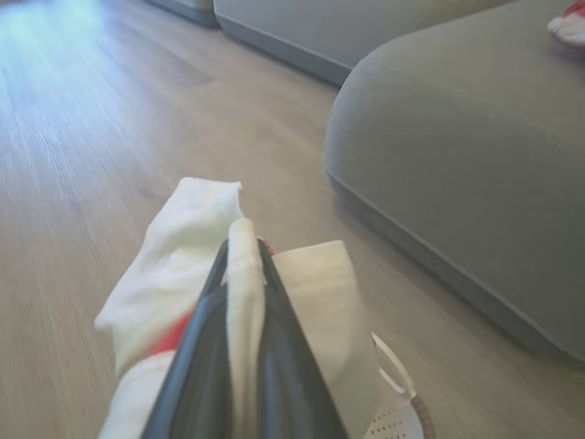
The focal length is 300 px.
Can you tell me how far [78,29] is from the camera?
1557 mm

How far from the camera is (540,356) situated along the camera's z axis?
0.544 m

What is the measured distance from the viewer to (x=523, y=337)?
0.495 metres

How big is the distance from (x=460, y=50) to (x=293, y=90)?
2.456ft

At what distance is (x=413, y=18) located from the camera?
76.9 centimetres

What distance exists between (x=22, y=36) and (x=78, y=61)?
2.338ft

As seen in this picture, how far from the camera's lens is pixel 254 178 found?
2.604 feet

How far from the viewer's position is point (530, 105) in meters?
0.376

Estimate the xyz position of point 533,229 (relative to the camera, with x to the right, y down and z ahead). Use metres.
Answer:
(0.289, 0.012, 0.391)

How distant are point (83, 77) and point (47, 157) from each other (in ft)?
1.901

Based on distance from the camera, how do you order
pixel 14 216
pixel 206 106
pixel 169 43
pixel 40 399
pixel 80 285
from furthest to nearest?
pixel 169 43
pixel 206 106
pixel 14 216
pixel 80 285
pixel 40 399

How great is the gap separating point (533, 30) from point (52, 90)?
150.1 cm

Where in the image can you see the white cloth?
(181, 256)

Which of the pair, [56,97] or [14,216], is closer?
[14,216]

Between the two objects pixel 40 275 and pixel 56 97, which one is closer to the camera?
pixel 40 275

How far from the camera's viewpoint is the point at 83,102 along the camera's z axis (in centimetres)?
102.1

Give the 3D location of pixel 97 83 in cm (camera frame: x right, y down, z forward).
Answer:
(-81.3, -56.8, 112.1)

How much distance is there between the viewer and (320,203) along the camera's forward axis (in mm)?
749
